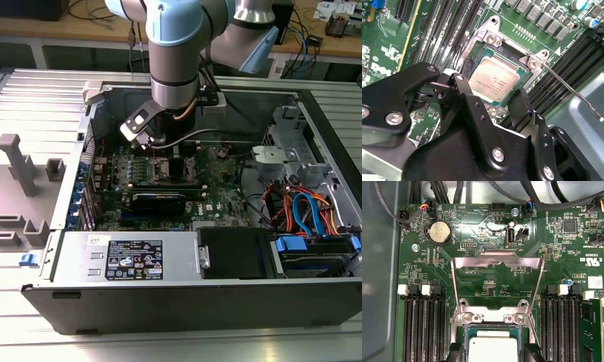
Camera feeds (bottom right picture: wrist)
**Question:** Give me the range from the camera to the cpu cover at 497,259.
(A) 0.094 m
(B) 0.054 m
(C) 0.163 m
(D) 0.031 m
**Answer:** C

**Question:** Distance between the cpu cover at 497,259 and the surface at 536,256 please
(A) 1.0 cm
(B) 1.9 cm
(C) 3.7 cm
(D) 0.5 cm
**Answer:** C

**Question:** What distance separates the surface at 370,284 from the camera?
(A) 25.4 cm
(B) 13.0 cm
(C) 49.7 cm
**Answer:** B

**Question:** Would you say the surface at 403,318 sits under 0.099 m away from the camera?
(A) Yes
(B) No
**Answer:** B

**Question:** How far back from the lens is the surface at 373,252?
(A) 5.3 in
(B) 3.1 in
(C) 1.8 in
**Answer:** A

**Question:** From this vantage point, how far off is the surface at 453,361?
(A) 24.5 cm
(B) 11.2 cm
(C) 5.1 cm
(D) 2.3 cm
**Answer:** B

